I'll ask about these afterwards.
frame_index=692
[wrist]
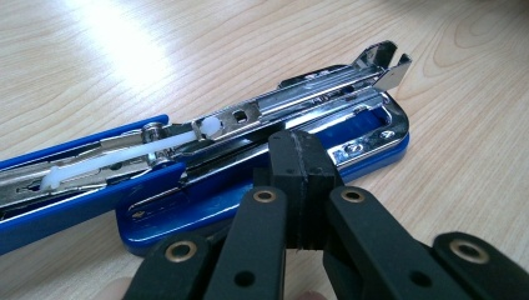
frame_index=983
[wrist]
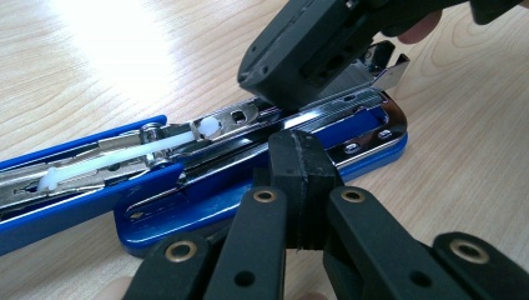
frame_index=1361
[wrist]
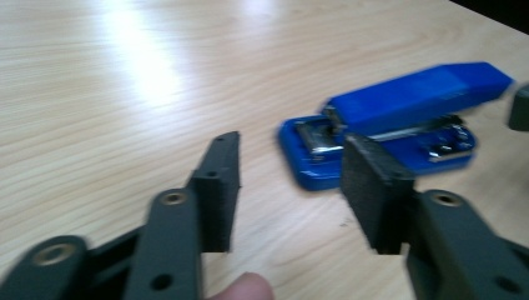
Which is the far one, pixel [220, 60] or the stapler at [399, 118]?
pixel [220, 60]

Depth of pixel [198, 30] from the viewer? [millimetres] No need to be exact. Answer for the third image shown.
253

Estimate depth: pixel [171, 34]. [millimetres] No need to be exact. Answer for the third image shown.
241

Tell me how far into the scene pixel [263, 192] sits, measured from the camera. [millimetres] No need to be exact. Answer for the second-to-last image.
61

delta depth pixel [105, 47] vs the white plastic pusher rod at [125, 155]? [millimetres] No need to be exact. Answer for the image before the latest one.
83

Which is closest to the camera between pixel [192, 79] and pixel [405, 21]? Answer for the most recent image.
pixel [192, 79]

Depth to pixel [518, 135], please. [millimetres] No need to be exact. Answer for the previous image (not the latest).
141

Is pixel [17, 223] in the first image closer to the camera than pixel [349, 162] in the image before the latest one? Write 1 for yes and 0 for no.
1

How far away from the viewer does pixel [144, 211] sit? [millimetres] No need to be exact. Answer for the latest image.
127

